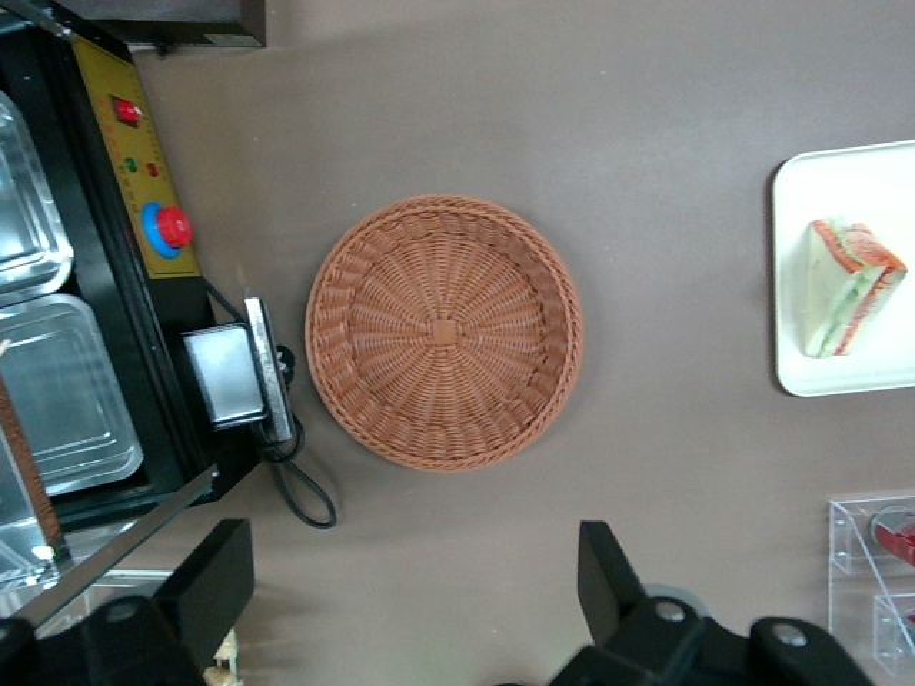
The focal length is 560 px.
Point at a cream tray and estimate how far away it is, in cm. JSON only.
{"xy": [844, 186], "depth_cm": 58.6}
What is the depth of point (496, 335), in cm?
61.5
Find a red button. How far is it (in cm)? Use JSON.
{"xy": [167, 229], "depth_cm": 54.6}
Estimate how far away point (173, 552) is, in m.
0.703
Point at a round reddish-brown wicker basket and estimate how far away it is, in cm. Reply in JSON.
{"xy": [443, 332], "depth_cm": 61.5}
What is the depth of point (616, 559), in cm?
12.4
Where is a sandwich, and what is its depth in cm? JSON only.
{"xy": [847, 286], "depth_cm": 52.2}
